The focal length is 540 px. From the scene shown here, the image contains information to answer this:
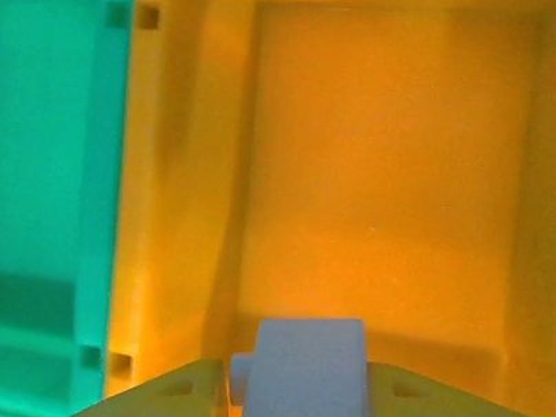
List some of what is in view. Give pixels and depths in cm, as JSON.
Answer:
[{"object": "small white plastic studded brick", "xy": [300, 387], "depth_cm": 8.1}, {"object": "orange-yellow open plastic bin", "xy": [395, 160], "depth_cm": 19.4}]

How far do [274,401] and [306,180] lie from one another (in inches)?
5.10

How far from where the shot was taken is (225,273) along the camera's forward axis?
0.194m

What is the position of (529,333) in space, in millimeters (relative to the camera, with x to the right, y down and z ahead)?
(75, 37, 159)

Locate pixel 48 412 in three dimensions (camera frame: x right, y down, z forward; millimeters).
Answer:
(-79, 70, 189)

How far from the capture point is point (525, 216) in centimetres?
17.5

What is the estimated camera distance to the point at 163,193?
140 millimetres

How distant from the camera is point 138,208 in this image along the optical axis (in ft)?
0.444

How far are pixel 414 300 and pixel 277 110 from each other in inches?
3.40

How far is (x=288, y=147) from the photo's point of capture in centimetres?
20.3

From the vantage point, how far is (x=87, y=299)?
0.462 feet

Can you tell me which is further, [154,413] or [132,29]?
[132,29]

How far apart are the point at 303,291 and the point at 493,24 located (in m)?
0.117

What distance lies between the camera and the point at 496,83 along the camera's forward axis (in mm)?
184

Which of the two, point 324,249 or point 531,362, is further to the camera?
point 324,249

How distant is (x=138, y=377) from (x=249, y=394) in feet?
0.229

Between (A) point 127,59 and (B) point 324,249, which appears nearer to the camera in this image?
(A) point 127,59

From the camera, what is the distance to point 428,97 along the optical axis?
189 mm
